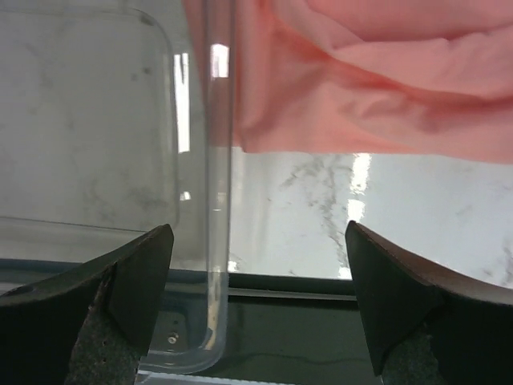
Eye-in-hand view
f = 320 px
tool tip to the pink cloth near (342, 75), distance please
5.5 inches
